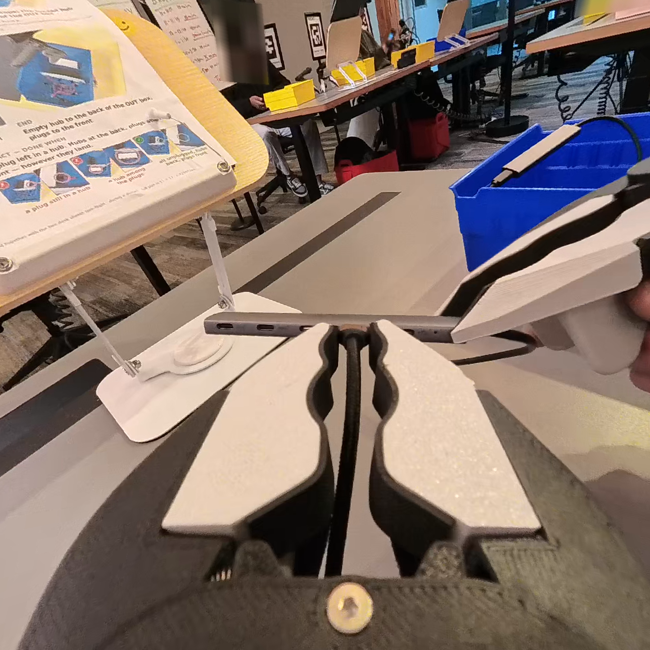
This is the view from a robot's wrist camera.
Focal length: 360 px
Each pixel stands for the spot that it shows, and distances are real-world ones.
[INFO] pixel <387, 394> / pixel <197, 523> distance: 0.05 m.
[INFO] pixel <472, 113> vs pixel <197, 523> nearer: Pixel <197, 523>.
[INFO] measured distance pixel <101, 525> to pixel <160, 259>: 3.42 m.
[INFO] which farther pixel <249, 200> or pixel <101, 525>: Pixel <249, 200>.
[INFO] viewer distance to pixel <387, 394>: 0.09 m.
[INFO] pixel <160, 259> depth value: 3.17 m.
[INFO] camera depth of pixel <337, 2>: 2.21 m.
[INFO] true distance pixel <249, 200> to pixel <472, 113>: 3.40 m.
